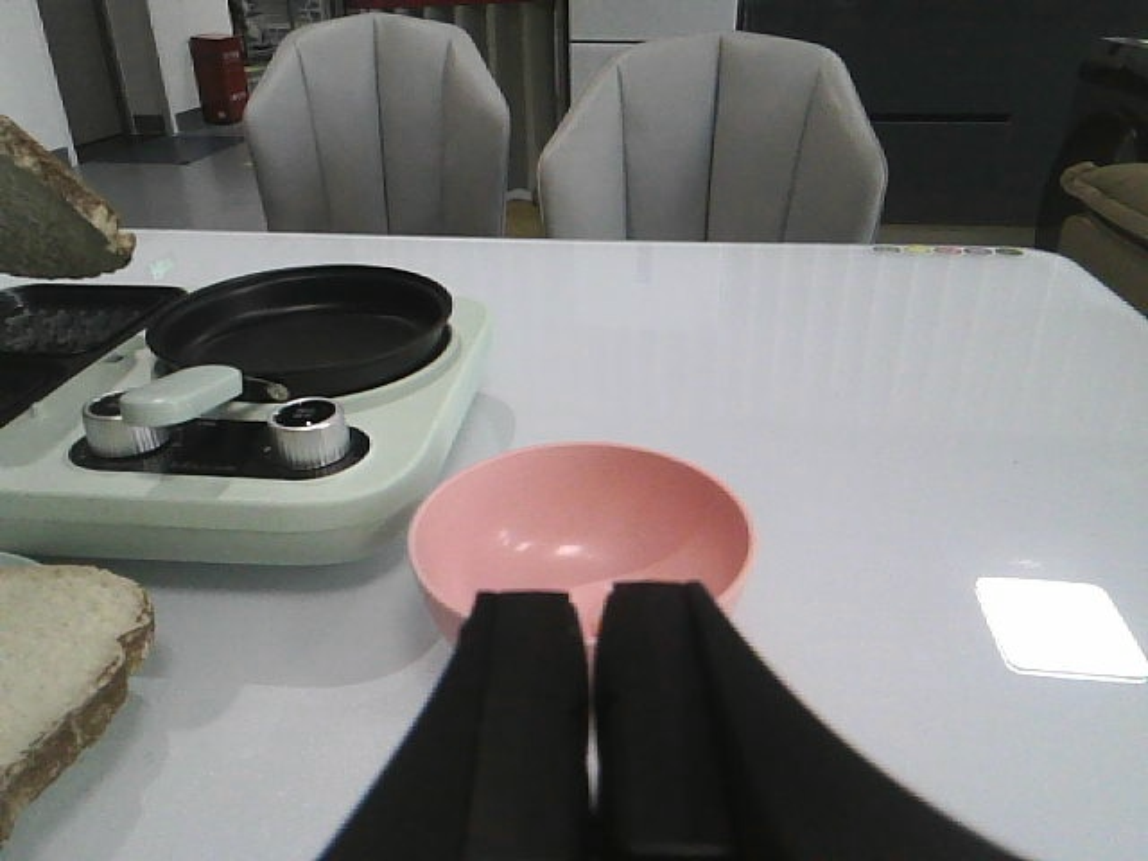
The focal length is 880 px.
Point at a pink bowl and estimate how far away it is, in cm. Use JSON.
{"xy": [576, 519], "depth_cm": 39.6}
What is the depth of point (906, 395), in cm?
56.7
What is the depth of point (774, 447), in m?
0.510
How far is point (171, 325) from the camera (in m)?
0.492
